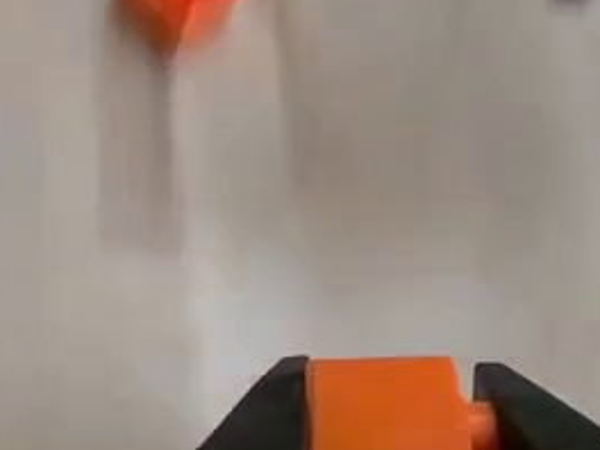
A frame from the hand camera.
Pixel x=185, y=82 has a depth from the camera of 27 centimeters.
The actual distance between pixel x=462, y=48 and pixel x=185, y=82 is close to 12 centimeters.
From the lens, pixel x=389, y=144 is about 29 centimeters away.
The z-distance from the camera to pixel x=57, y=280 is 24 centimeters.
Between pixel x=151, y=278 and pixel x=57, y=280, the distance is 3 centimeters.
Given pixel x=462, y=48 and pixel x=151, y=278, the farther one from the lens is pixel x=462, y=48.
